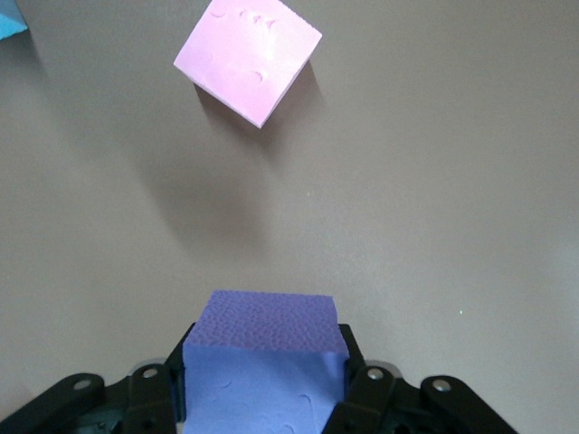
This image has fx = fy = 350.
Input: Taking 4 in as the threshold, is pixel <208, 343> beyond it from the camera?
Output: yes
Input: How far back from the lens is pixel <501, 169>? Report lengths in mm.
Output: 285 mm.
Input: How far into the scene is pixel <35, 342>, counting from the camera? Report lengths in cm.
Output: Pixel <35, 342> sits about 29.0 cm away.
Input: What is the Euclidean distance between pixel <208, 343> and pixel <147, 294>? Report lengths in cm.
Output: Straight line: 18.8 cm.
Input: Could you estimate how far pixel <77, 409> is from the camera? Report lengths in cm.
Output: 9.7 cm, roughly.
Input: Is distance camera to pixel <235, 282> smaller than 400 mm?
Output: yes
